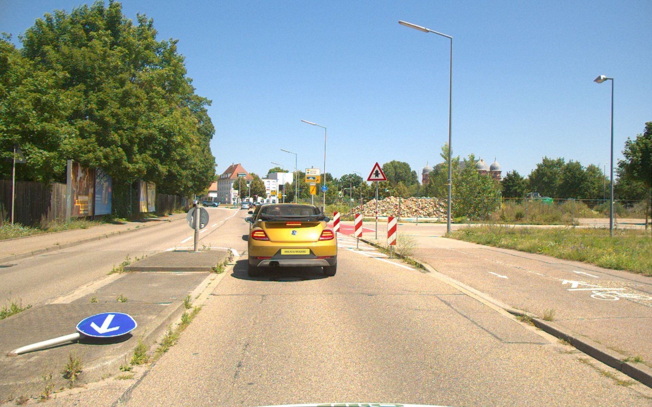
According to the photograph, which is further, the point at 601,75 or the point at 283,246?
the point at 601,75

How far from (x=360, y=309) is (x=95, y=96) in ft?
83.6

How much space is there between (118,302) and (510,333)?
522 centimetres

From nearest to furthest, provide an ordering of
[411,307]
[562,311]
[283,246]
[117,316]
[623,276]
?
[117,316] < [562,311] < [411,307] < [283,246] < [623,276]

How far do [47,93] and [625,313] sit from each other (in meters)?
20.7

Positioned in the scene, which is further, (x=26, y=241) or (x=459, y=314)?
(x=26, y=241)

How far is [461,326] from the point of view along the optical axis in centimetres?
678

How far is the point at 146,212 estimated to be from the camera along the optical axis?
44.8 metres

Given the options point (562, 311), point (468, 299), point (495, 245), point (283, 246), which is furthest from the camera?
point (495, 245)

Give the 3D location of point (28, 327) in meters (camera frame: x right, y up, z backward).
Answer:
(-3.42, -1.38, -6.20)

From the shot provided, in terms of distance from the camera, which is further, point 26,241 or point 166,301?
point 26,241

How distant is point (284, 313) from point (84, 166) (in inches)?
909

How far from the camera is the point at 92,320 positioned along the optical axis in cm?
570

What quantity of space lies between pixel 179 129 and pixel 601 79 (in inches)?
977

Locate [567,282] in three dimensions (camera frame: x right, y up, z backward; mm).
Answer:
(4252, -1414, -9866)

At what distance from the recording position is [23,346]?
5.40 meters

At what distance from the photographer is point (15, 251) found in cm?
1534

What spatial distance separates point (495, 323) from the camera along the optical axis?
6.91 m

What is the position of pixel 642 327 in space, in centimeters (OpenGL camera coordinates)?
(365, -143, -644)

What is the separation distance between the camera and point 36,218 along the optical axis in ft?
74.8

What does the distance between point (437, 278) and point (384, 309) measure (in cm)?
330

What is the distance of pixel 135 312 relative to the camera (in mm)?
6939

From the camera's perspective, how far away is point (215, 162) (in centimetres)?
6532
